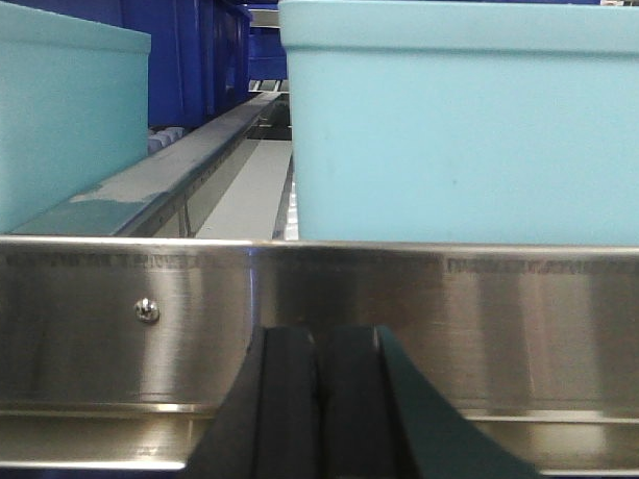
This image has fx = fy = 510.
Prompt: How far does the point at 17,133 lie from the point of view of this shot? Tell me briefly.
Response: Around 10.2 inches.

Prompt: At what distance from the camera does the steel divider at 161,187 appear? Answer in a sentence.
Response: The steel divider at 161,187 sits about 13.2 inches away.

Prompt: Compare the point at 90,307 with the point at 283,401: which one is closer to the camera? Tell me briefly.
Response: Closer: the point at 283,401

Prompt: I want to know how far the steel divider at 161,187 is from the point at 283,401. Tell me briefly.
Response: Just about 10.9 inches.

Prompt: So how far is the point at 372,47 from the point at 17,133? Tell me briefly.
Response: approx 7.4 inches

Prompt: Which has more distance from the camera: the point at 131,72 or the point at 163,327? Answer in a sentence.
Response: That would be the point at 131,72.

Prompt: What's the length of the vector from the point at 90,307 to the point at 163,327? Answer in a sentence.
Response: The distance is about 1.1 inches.

